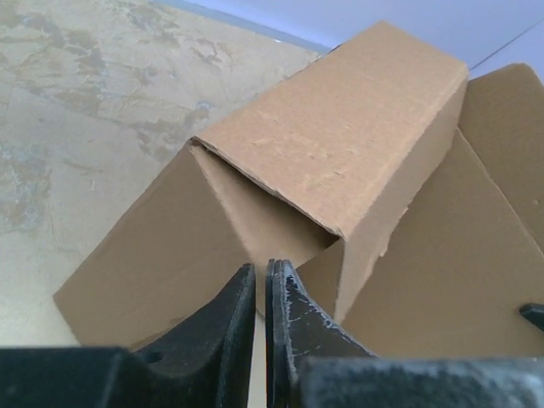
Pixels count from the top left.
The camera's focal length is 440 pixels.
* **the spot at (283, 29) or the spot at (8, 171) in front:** The spot at (8, 171).
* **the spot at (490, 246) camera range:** 0.305 meters.
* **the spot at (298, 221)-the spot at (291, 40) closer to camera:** The spot at (298, 221).
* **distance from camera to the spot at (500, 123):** 0.266 meters.
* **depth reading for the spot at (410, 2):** 0.674 meters.
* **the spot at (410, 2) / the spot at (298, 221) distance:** 0.637 meters.
